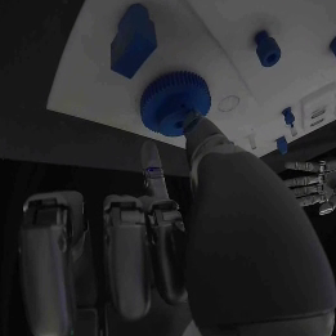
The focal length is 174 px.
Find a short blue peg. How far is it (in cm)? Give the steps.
Location: (265, 48)
Opposite edges: (259, 31), (274, 65)
Size in the image = sqrt((274 - 259)^2 + (65 - 31)^2) = 37 px
Real size ≈ 1.9 cm
Distance from the camera = focal length * real size / size in the image = 174 * 1.9 / 37 = 8.9 cm
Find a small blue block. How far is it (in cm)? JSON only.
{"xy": [131, 39], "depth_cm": 6.0}
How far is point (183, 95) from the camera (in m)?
0.122
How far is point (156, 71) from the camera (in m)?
0.113
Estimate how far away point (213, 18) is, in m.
0.073
